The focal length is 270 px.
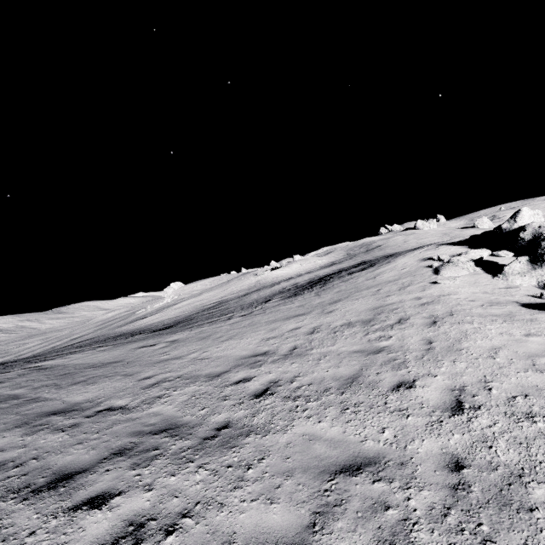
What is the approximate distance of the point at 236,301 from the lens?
32.8 metres

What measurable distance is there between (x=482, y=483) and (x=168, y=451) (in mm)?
4975

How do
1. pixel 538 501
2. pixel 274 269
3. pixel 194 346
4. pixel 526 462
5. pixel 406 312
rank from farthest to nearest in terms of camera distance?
1. pixel 274 269
2. pixel 194 346
3. pixel 406 312
4. pixel 526 462
5. pixel 538 501

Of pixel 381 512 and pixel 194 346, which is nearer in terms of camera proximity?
pixel 381 512

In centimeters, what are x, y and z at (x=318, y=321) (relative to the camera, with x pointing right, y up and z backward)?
(198, -209, -1162)

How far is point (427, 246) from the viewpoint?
2203 cm

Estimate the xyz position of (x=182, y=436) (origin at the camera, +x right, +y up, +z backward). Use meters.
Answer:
(-1.84, -3.36, -5.59)

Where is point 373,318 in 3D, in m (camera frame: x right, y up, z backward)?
(3.83, -1.76, -10.34)

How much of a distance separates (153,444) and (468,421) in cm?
582

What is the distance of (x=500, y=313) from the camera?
8.67 m

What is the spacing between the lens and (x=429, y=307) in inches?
394

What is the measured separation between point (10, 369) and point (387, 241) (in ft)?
187

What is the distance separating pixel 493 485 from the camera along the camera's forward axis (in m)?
3.47

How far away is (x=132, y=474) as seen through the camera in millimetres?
4570

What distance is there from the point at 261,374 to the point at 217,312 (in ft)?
64.1

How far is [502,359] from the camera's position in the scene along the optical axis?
239 inches

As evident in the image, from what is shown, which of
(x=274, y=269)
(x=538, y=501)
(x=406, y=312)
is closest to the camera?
(x=538, y=501)

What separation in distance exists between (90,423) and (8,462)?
60.8 inches

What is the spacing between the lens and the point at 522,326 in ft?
25.0

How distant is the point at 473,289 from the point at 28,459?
14.9 metres

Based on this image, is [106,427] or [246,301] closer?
[106,427]

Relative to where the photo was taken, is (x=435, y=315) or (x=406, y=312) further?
(x=406, y=312)

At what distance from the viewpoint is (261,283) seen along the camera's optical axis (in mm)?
44219
